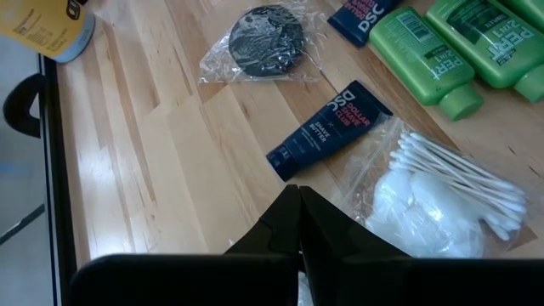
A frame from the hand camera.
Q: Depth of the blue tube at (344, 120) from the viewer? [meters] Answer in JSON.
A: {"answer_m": 0.222}
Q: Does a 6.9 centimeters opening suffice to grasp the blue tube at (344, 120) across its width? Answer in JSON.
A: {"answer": true}
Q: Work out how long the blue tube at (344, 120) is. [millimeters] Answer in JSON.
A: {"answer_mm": 101}
